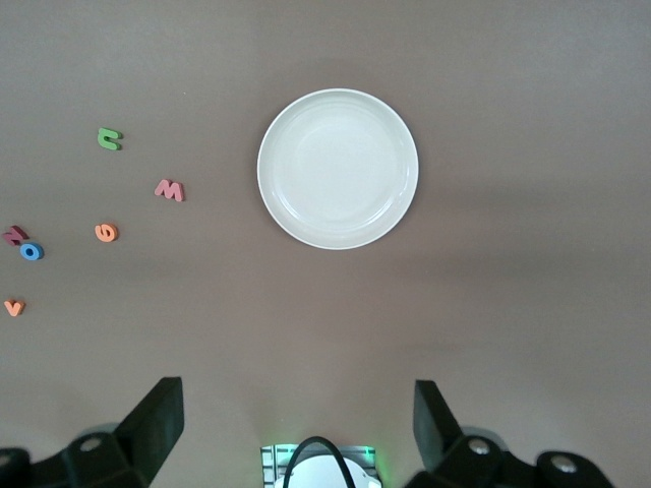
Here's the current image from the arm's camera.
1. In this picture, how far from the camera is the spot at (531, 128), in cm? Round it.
49 centimeters
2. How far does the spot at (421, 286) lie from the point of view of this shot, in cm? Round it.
56 centimeters
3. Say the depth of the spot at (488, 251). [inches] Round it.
21 inches
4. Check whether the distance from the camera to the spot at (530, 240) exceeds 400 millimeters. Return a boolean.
true
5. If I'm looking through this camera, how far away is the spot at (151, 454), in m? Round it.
0.12 meters
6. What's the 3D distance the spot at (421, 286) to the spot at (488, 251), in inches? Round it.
4 inches
